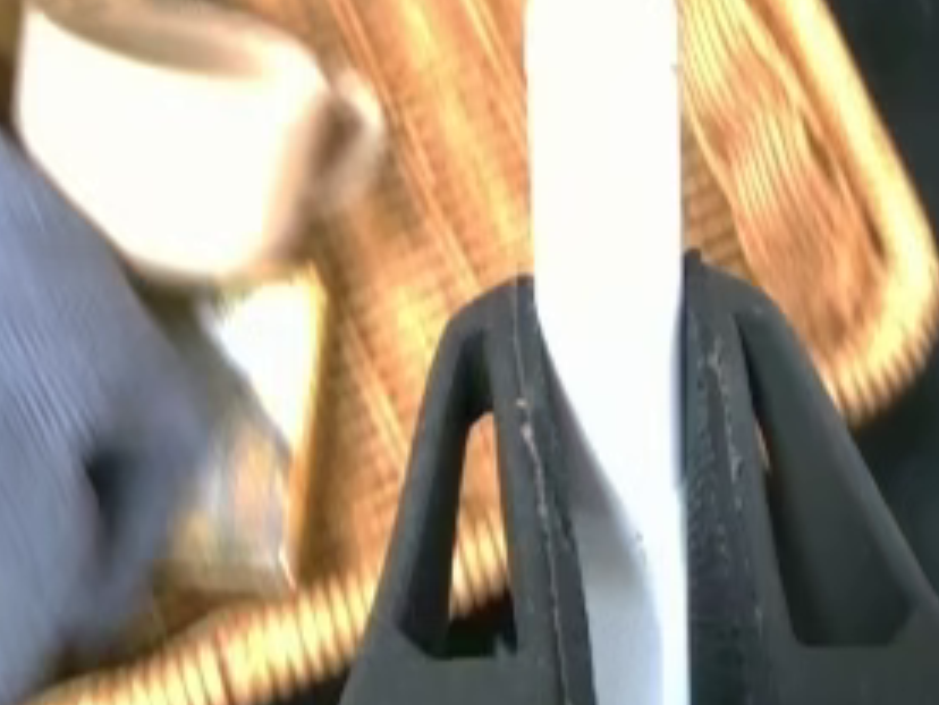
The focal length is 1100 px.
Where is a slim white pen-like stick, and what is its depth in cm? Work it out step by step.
Pixel: (597, 148)
Edge pixels: (535, 294), (681, 290)
Span in the image = sqrt((681 - 535)^2 + (294 - 290)^2) = 146 px
True span ≈ 1.5 cm
Depth = focal length * true span / span in the image = 1100 * 1.5 / 146 = 11.3 cm
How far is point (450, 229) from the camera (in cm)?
25.1
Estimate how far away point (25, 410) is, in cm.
16.3
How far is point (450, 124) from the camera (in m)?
0.255
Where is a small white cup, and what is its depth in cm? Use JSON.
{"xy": [182, 127], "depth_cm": 20.2}
